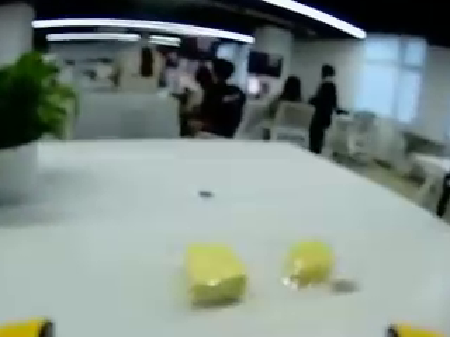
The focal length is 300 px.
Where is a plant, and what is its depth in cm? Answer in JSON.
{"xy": [3, 107], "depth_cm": 42.9}
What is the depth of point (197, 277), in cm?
35.0
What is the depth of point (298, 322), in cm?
34.0
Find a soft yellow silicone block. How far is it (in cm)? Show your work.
Pixel: (215, 271)
Edge pixels: (187, 274), (245, 274)
Size in pixels = 245 - 187 = 58 px
True size ~ 7.3 cm
Depth = focal length * true size / size in pixels = 300 * 7.3 / 58 = 37.8 cm
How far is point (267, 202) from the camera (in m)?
0.69
